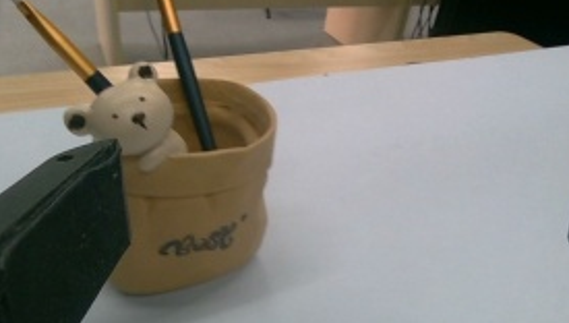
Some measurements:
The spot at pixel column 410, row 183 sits 30.2 centimeters from the camera.
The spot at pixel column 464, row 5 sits 145.0 centimeters from the camera.
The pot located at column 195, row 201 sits 18.1 centimeters from the camera.
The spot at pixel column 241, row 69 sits 45.6 centimeters from the camera.
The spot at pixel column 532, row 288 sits 23.7 centimeters from the camera.
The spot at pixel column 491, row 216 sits 28.2 centimeters from the camera.
